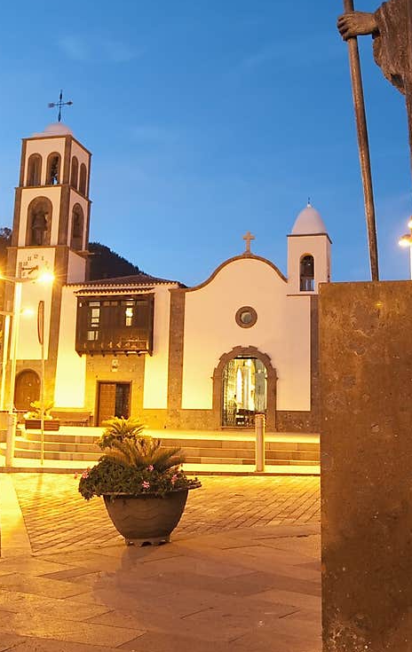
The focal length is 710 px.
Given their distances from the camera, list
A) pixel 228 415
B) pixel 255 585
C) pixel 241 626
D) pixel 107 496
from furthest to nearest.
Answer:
pixel 228 415 > pixel 107 496 > pixel 255 585 > pixel 241 626

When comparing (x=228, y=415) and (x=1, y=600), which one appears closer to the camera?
(x=1, y=600)

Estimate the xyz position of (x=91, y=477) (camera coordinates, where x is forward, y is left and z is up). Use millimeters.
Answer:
(7466, 1217, -1607)

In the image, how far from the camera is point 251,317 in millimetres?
33368

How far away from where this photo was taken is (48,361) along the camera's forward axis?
35.6 m

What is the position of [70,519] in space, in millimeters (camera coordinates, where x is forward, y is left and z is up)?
(9756, 1872, -2677)

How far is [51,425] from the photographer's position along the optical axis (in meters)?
26.7

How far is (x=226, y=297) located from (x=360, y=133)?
2950cm

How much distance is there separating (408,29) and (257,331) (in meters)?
29.2

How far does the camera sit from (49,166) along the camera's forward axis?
125ft

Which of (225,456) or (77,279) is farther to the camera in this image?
(77,279)

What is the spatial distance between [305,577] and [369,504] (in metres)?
2.75

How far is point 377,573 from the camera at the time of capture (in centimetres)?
353

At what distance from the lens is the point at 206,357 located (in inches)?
1323

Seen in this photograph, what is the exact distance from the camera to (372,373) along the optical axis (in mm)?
3684

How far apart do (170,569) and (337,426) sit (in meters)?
3.26

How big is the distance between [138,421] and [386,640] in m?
5.86

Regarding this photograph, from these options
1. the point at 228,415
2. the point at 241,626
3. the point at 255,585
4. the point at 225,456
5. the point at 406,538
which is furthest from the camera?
the point at 228,415

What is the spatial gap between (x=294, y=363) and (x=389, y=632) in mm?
28998

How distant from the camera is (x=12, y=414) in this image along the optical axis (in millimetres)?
16519

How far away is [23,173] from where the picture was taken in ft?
125

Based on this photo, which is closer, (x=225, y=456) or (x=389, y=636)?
(x=389, y=636)

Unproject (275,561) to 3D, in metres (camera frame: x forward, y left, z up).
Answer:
(6.69, -0.66, -2.24)
